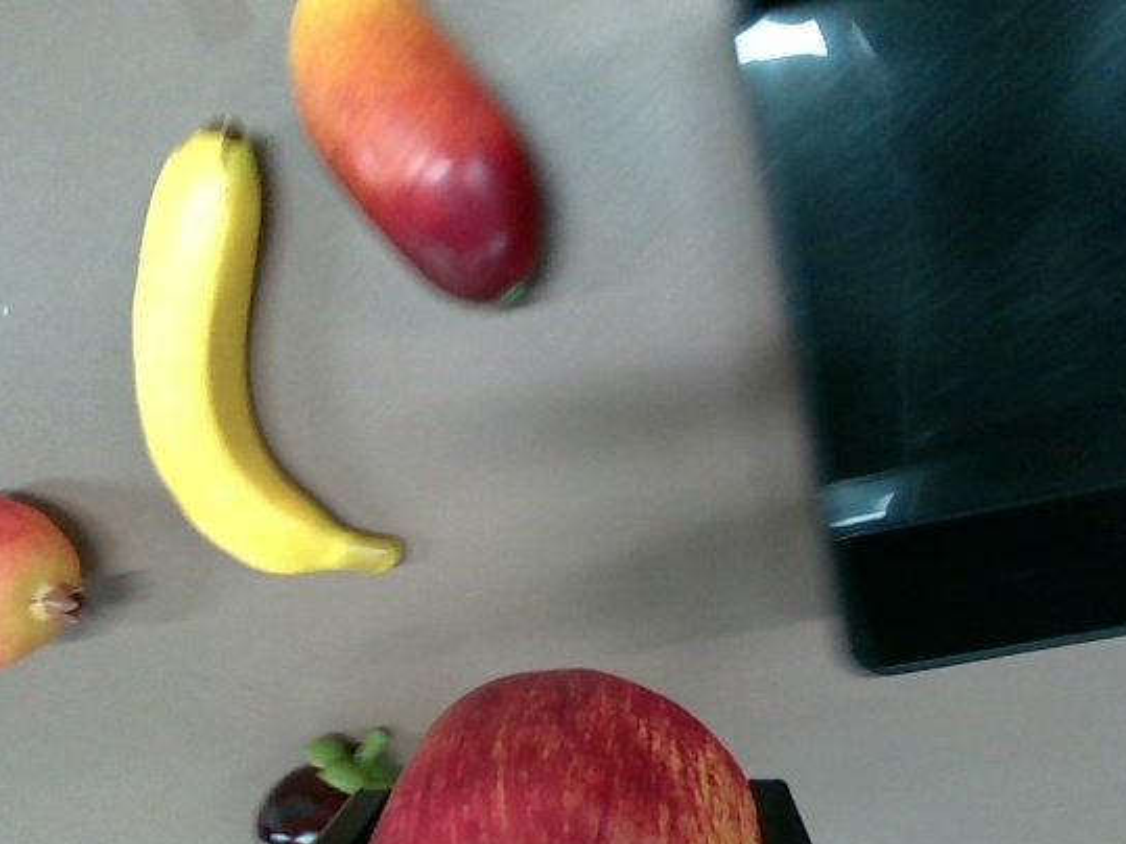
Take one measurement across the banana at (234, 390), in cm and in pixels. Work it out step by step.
True size ≈ 16.3 cm
Opposite edges: (157, 184), (302, 571)
Apparent size = √((302 − 157)² + (571 − 184)²) = 413 px
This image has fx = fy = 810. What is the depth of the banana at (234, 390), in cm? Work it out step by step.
Distance from the camera = focal length × true size / apparent size = 810 × 16.3 / 413 = 32.0 cm
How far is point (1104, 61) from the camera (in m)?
0.293
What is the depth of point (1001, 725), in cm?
38.9
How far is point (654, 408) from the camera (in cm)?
34.7
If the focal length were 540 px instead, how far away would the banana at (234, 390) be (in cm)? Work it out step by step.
Distance from the camera = focal length × true size / apparent size = 540 × 16.3 / 413 = 21.3 cm
